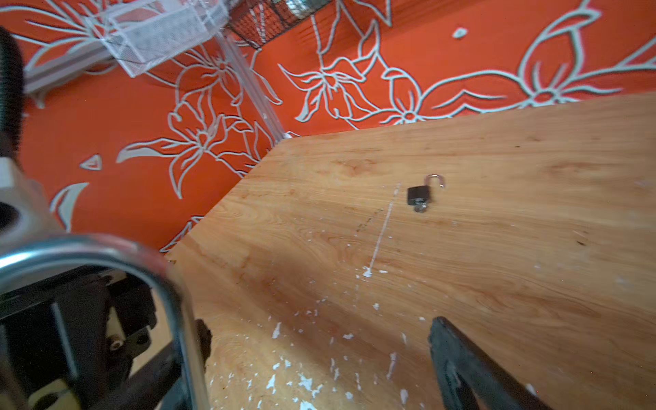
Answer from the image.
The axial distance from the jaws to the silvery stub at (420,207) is 228 mm.
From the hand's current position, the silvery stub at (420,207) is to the right.
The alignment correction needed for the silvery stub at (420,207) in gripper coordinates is 150 mm right and 75 mm down.
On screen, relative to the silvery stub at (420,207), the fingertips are lower.
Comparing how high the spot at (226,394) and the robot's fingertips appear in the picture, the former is lower.
